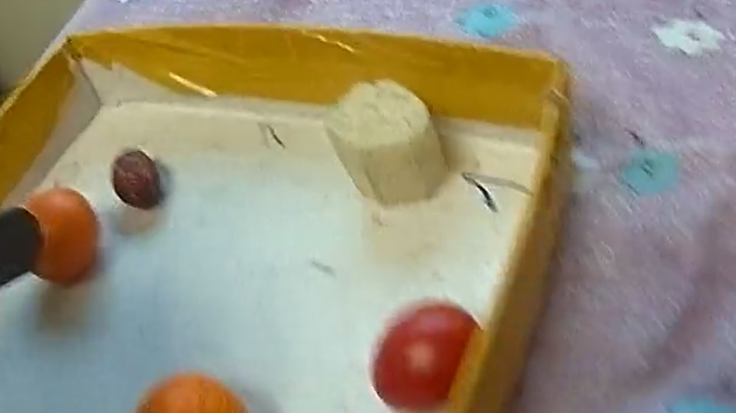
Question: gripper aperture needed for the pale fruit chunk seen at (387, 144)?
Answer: Roughly 3.2 cm

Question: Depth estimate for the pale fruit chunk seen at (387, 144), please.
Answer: Roughly 22.0 cm

